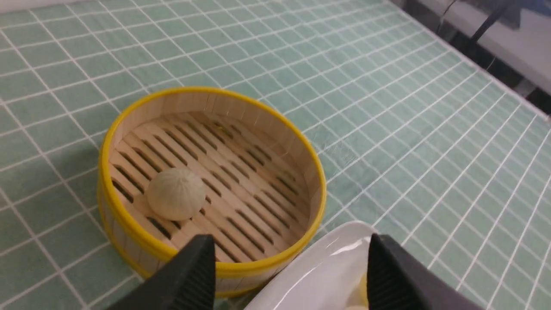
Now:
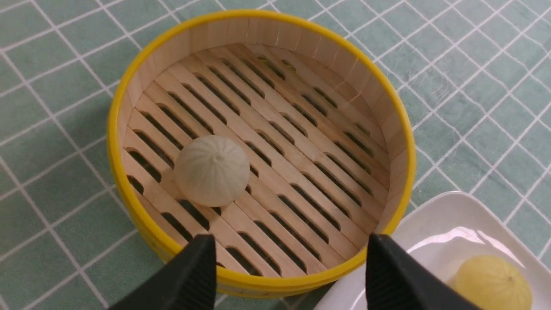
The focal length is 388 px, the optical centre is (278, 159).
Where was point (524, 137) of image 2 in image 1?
[409, 193]
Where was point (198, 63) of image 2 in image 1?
[166, 122]
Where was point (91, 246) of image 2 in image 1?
[69, 253]
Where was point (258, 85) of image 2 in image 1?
[212, 141]
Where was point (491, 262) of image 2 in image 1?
hidden
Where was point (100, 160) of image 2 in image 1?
[81, 189]
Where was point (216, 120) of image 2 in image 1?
[179, 162]
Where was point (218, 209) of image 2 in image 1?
[178, 224]
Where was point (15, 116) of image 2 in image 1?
[11, 152]
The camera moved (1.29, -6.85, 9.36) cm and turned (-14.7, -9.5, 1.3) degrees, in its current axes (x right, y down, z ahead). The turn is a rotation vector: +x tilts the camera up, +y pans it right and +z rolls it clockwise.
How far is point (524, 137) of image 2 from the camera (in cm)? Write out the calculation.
Match in image 1: (409, 193)
Lens distortion: small
Corrected for the turn = (409, 193) rotated by (14.7, 9.5, -1.3) degrees = (488, 87)
Disparity in y = 87 - 137 = -50 px
Pixels from centre = 87 - 159 = -72 px
Depth = (focal length * move down - pixels from centre * move ahead) / disparity = (388 * (-6.85) - (-72) * 9.36) / (-50) = (-2657.8 - (-673.92)) / (-50) = -1983.88 / (-50) = 39.7 cm
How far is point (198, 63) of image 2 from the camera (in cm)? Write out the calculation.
Match in image 1: (166, 122)
Lens distortion: small
Corrected for the turn = (166, 122) rotated by (14.7, 9.5, -1.3) degrees = (227, 22)
Disparity in y = 22 - 63 = -41 px
Pixels from centre = 22 - 159 = -137 px
Depth = (focal length * move down - pixels from centre * move ahead) / disparity = (388 * (-6.85) - (-137) * 9.36) / (-41) = (-2657.8 - (-1282.32)) / (-41) = -1375.48 / (-41) = 33.5 cm
